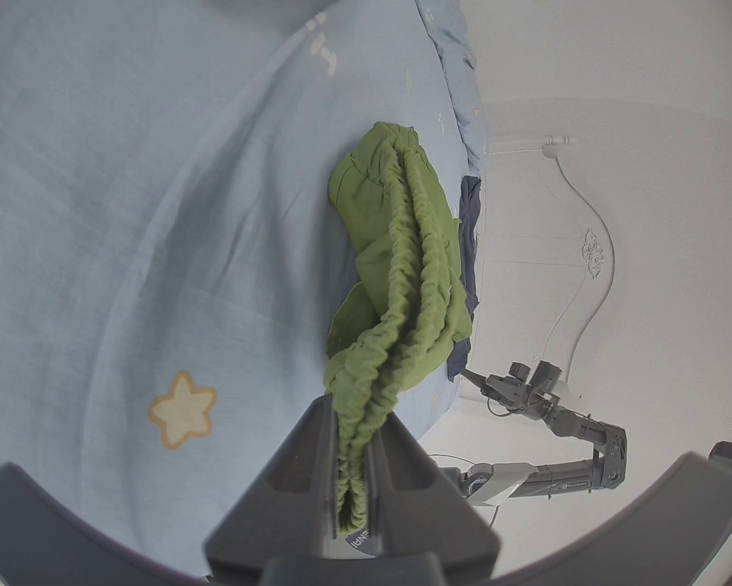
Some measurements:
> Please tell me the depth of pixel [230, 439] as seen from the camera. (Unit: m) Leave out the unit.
0.114
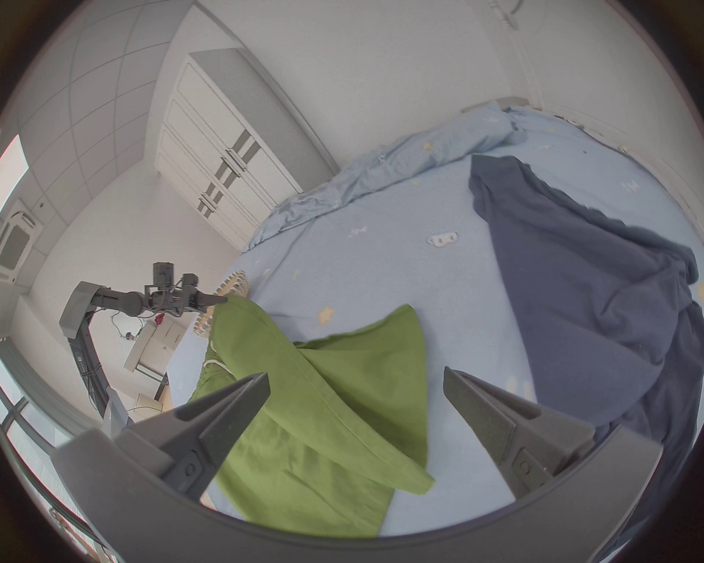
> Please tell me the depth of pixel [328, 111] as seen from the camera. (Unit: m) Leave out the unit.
1.212
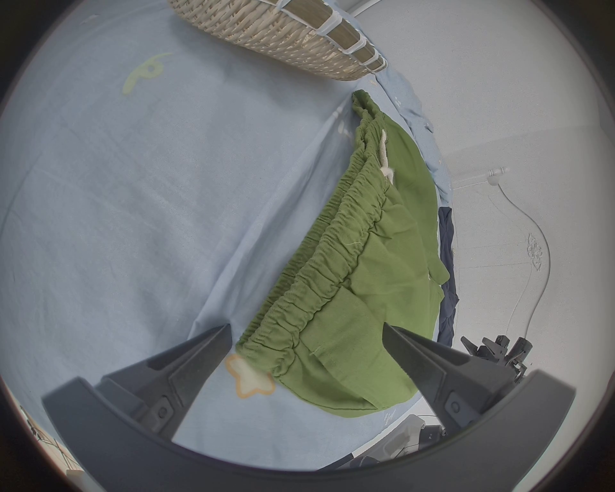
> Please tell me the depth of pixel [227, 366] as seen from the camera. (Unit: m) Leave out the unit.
0.075
